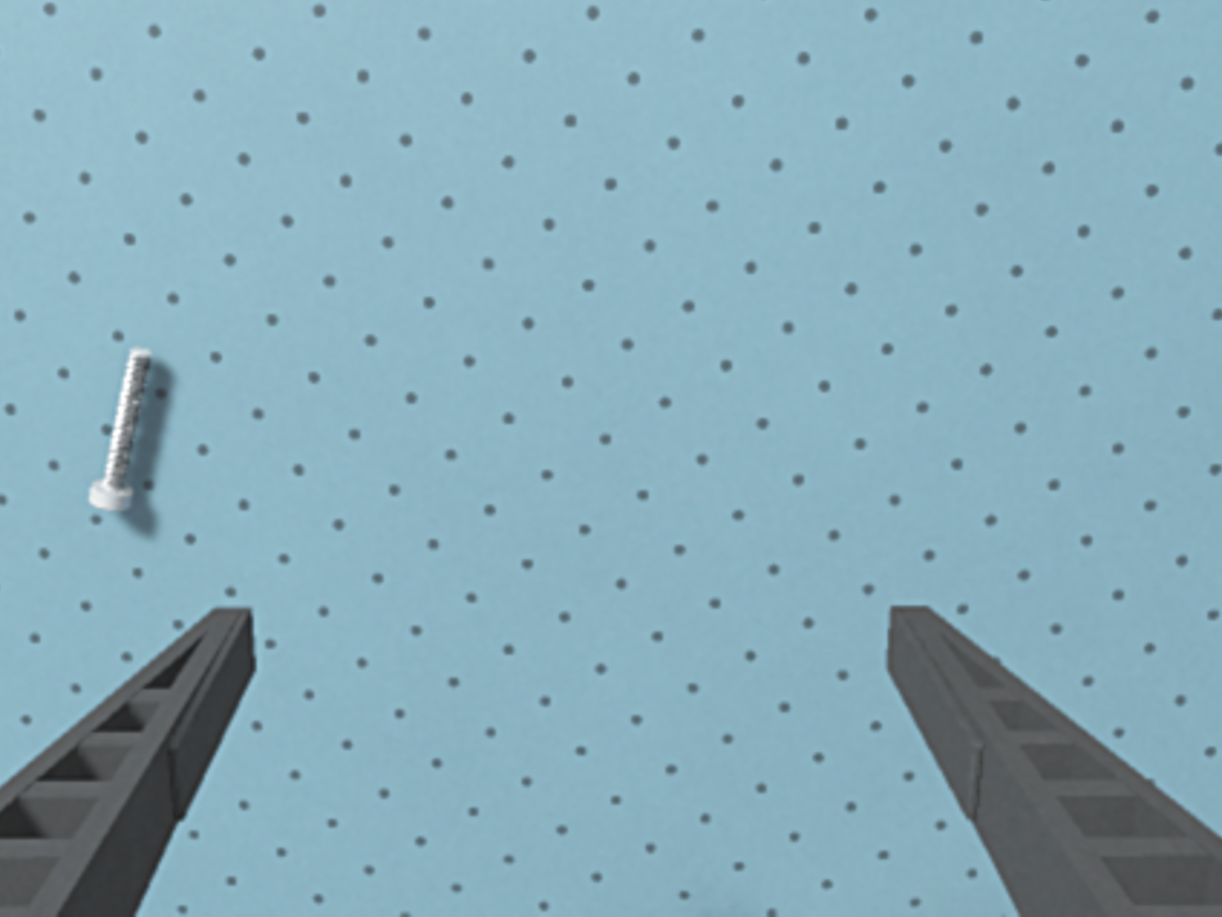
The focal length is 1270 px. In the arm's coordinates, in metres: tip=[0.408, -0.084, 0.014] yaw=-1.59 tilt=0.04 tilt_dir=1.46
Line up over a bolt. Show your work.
Bolt: pixel (125, 436)
Spot straight below the gripper: (582, 420)
Error right in the picture ≈ -0.086 m
Error up in the picture ≈ -0.004 m
Picture right, in the arm's axes = (cos(yaw), sin(yaw)) = (cos(-1.59), sin(-1.59)) = (-0.019, -1.000)
Picture up, in the arm's axes = (-sin(yaw), cos(yaw)) = (1.000, -0.019)
Move = error right · picture right + error up · picture up = -0.086 · (-0.019, -1.000) + (-0.004) · (1.000, -0.019) = (-0.002, 0.086) m
Goal = tip + move = (0.408, -0.084) + (-0.002, 0.086) = (0.406, 0.002) m
Distance to move = √((-0.002)² + 0.086²) = 0.086 m
Lined up before moving (within 0.02 m)? 0.086 ≥ 0.02, so no
